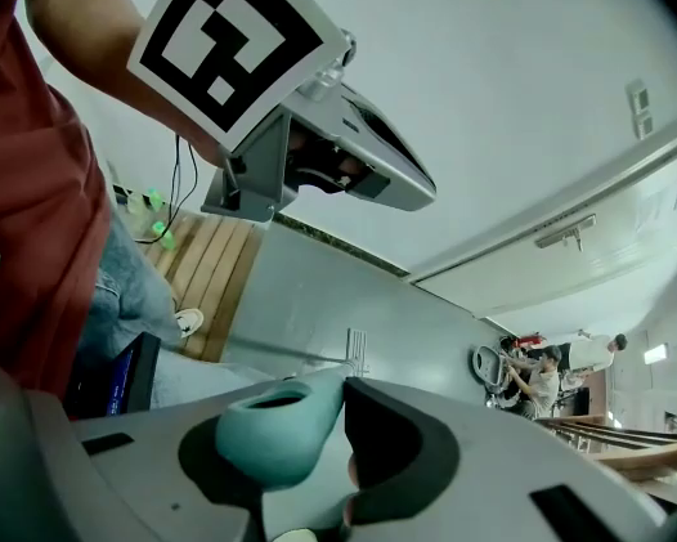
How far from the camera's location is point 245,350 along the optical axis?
815 millimetres

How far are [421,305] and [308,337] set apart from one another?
2.828 feet

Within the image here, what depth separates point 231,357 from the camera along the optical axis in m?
0.78

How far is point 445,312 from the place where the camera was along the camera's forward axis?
1.46m

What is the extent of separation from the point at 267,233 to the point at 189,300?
557mm

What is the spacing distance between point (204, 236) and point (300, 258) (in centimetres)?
58.1

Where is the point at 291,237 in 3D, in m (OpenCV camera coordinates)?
(-0.275, -0.200, 1.120)

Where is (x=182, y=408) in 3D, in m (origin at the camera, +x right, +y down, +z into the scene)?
(-0.058, 0.052, 0.049)

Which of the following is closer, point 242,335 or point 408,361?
point 242,335

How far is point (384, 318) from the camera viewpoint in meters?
1.20

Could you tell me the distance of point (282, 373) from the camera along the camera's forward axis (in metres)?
0.85

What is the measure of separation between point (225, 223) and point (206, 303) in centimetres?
48.9

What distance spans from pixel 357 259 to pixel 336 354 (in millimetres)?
599

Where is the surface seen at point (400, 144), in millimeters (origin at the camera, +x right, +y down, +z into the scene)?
(51, -100, 140)

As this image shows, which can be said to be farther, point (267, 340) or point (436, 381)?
point (436, 381)

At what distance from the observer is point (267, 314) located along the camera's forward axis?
36.17 inches

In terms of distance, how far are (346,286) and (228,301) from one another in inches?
26.34

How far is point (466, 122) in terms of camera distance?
57.9cm

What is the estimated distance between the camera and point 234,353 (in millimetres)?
791

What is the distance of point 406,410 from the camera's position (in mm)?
64
